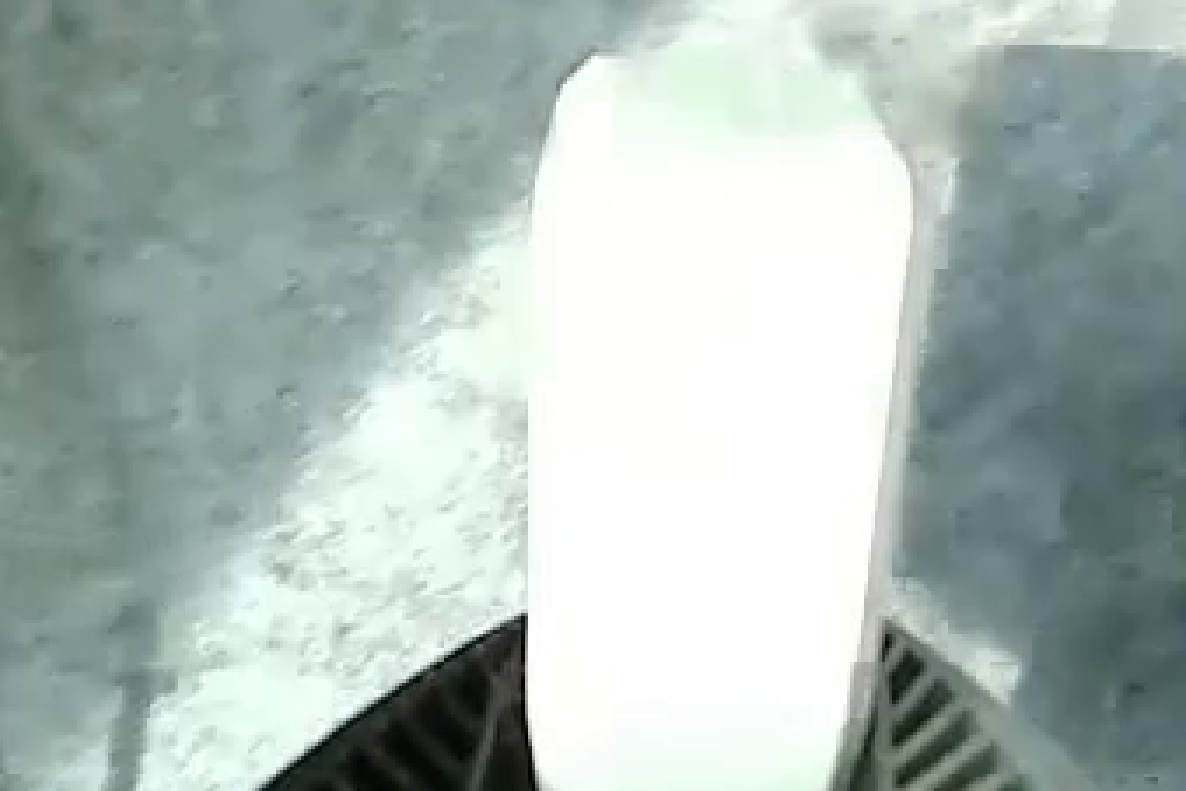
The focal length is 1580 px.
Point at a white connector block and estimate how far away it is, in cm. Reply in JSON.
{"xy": [725, 253], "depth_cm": 10.2}
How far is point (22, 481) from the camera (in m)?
0.18
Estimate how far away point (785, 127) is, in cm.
10.4
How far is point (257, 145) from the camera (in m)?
0.17
